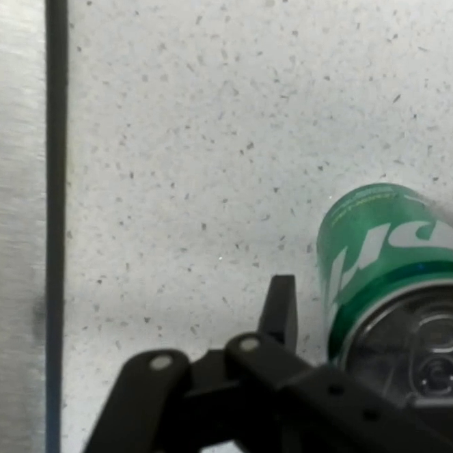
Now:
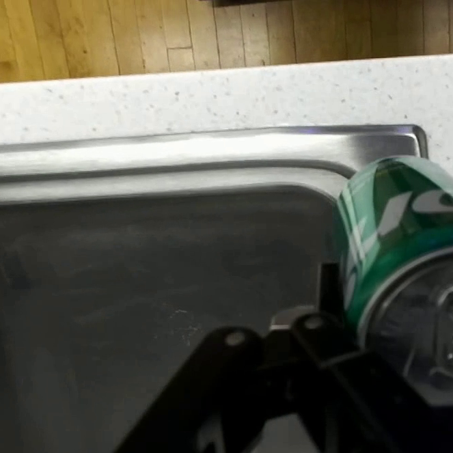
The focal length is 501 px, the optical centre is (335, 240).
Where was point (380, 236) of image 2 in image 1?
moved
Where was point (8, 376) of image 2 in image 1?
out of view
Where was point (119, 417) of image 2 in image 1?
out of view
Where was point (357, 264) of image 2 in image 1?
moved
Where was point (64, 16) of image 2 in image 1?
out of view
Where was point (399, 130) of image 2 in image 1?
out of view
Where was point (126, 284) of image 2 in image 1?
out of view
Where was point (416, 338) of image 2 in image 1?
moved
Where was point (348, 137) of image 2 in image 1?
out of view
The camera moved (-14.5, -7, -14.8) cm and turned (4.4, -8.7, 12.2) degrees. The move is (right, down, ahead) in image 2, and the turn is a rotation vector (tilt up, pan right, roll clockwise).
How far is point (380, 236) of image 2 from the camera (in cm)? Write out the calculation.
Match in image 1: it moved, so can't triangulate
Depth by eye: about 14.0 cm
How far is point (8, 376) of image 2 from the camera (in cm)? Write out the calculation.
Match in image 1: out of view, so can't triangulate
Depth by eye: about 48.7 cm
